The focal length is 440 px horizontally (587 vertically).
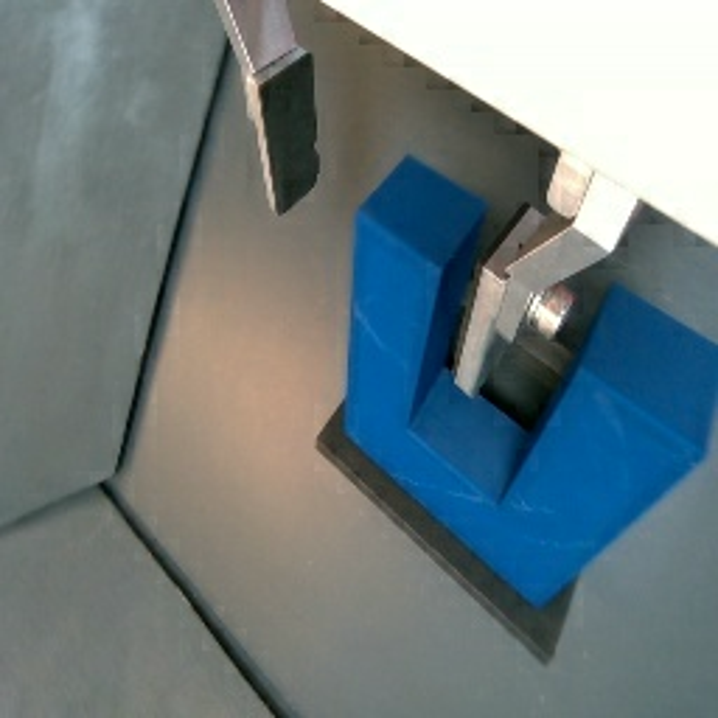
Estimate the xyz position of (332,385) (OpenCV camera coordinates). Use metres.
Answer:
(-0.011, 0.011, 0.247)

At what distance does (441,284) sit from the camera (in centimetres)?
12.8

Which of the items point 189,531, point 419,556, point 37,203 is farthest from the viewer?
point 189,531

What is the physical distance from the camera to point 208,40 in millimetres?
253

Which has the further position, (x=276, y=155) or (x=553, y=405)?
(x=276, y=155)

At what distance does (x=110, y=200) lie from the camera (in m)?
0.267

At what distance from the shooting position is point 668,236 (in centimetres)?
17.5

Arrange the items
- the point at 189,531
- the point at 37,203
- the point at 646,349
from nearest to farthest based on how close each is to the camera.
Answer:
the point at 646,349 → the point at 37,203 → the point at 189,531

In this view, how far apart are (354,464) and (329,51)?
6.44 inches

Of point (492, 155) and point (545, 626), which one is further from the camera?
point (492, 155)

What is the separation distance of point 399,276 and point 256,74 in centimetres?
6.5

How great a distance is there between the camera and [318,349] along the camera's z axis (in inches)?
9.79

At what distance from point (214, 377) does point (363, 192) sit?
0.132 metres

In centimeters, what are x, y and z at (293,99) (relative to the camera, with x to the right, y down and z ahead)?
(-1.9, -6.5, 14.5)

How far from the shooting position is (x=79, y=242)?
27.0cm

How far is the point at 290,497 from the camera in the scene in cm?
26.4

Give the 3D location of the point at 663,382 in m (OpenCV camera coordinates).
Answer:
(0.077, 0.005, 0.107)

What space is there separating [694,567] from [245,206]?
25.9 cm

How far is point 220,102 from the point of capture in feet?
0.874

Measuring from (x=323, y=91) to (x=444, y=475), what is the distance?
165 mm

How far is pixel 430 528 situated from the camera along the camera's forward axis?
7.53 inches

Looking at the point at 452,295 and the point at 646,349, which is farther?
the point at 452,295

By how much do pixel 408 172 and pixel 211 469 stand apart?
0.211 metres
